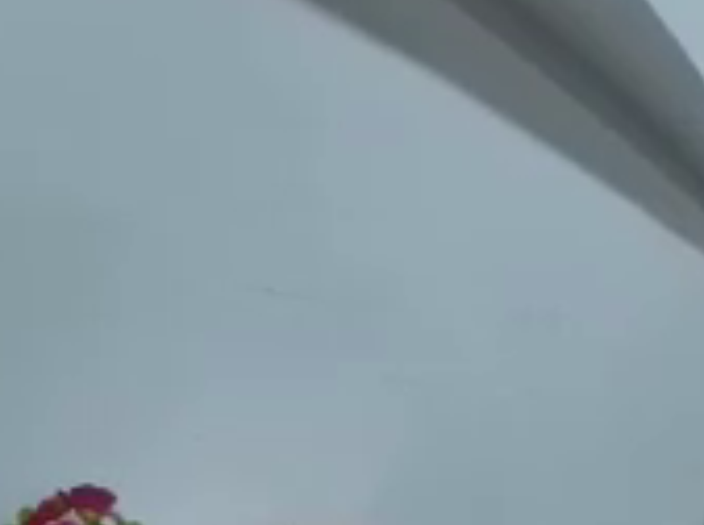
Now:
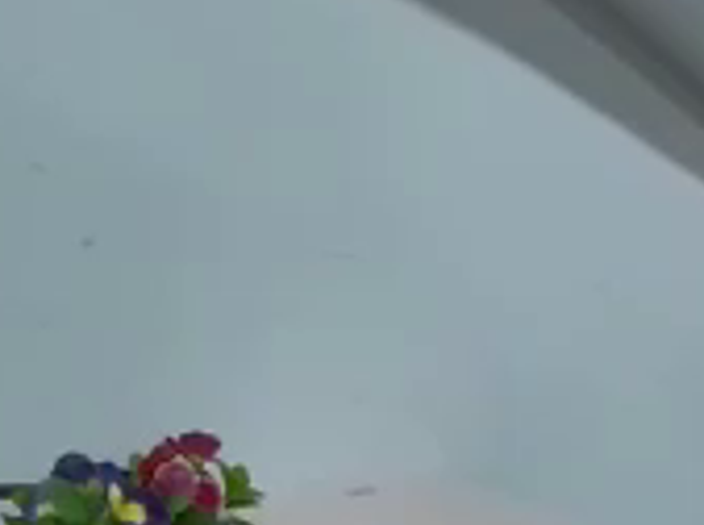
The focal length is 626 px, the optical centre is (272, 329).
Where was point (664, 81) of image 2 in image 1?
[603, 107]
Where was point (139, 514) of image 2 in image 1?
out of view
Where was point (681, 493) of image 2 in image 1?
[623, 523]
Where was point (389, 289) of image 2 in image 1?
[310, 324]
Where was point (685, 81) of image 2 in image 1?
[624, 107]
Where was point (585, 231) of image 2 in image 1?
[521, 260]
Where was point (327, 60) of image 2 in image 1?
[241, 79]
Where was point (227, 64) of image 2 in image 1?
[129, 81]
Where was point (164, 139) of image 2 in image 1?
[57, 162]
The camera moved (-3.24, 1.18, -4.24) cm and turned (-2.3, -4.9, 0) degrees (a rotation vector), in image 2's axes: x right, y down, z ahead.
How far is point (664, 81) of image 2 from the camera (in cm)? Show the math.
Same point in image 1: (603, 107)
Lens distortion: too large to triangulate
Estimated depth ≈ 89.2 cm
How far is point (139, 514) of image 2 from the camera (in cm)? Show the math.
Same point in image 1: out of view, so can't triangulate
Estimated depth ≈ 35.6 cm
